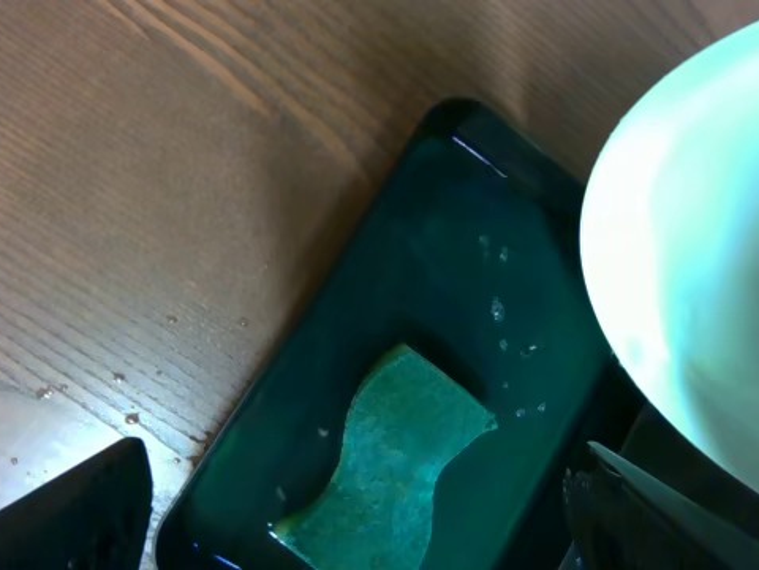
**Relative to the dark green tray @ <456, 284>, is the white plate @ <723, 216> on the left or the right in the image?**
right

**Vertically in the image, from the green sponge @ <416, 418> to the dark green tray @ <456, 284>: up or down?**
up

**To get the green sponge @ <416, 418> over to the white plate @ <723, 216>, would it have to go right or left in the image?**
right

**Vertically in the image, from the green sponge @ <416, 418> to the white plate @ <723, 216>: up or down?**
up

**Does the white plate @ <723, 216> have to move farther from or closer to the camera to get to the dark green tray @ <456, 284>?**
farther

**Destination is the green sponge @ <416, 418>. Moving the white plate @ <723, 216> there: closer to the camera or farther from the camera?**
farther

